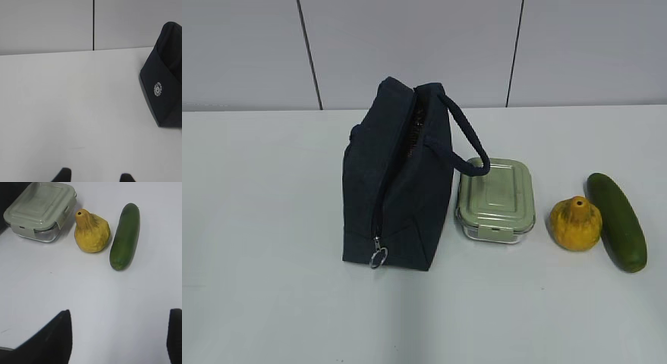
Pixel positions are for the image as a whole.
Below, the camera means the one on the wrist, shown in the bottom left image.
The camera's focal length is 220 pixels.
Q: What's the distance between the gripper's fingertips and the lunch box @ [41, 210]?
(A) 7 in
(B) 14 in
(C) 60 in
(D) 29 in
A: B
